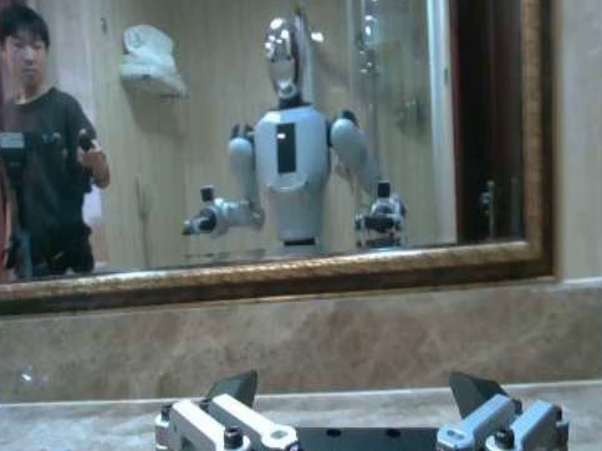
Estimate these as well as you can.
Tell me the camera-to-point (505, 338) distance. about 2.0 ft
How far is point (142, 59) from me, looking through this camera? about 8.7 ft
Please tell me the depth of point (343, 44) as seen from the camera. about 9.0 ft
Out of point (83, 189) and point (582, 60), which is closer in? point (582, 60)
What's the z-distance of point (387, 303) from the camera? about 2.1 ft
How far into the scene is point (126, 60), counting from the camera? about 8.7 ft
